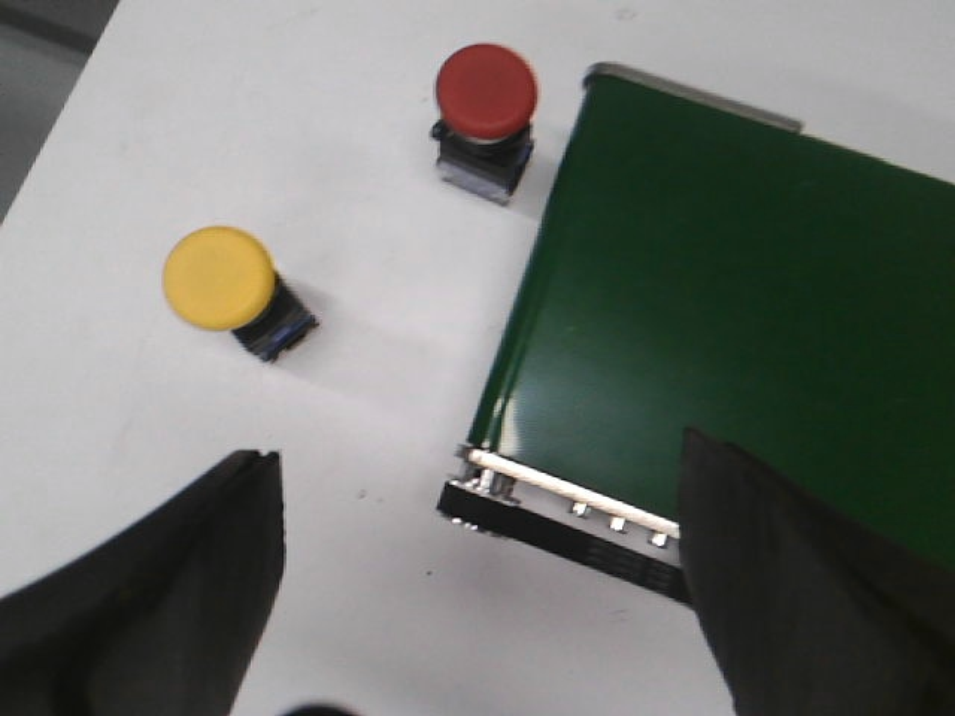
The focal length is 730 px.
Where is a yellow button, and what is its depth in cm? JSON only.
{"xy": [220, 272], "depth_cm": 25.6}
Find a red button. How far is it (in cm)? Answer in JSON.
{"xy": [485, 90], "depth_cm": 27.0}
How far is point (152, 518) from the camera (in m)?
0.090
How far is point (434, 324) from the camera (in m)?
0.329
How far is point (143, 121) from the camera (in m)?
0.350
